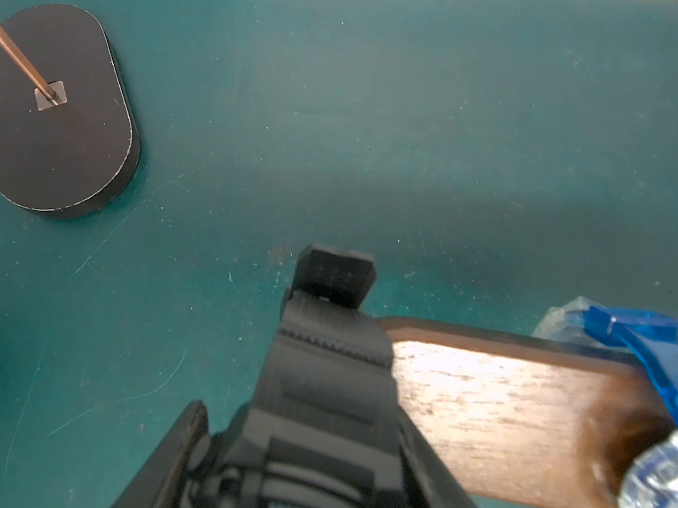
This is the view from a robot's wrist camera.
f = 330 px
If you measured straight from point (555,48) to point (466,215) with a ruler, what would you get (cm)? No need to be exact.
20 centimetres
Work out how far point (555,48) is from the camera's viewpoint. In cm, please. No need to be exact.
That's 36 centimetres.
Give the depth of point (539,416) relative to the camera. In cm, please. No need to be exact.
About 12 centimetres.
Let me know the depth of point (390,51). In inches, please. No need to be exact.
Close to 13 inches.
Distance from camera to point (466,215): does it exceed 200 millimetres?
yes
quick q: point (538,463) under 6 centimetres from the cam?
no
